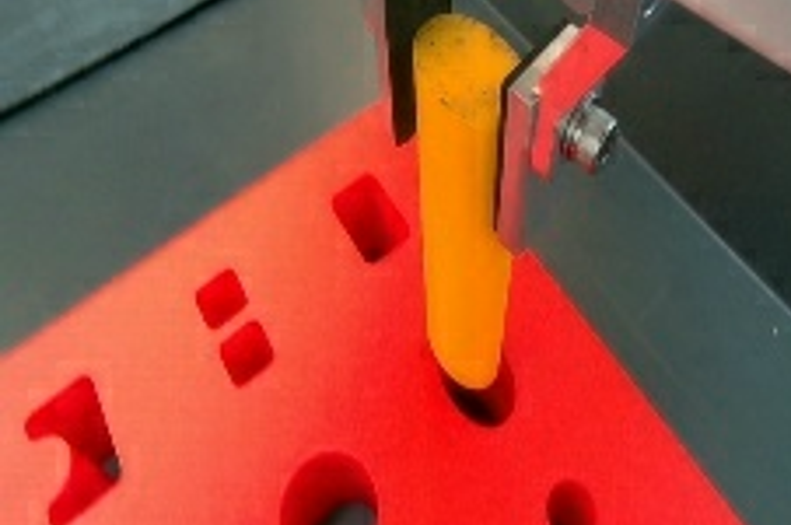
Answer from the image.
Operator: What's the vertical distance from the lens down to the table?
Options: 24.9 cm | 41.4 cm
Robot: 24.9 cm
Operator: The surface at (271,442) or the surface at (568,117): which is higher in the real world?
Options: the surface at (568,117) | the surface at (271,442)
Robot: the surface at (568,117)
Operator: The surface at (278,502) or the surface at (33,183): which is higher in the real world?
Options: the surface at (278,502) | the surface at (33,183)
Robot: the surface at (278,502)
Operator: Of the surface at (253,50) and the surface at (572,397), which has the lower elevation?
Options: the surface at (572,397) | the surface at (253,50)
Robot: the surface at (253,50)
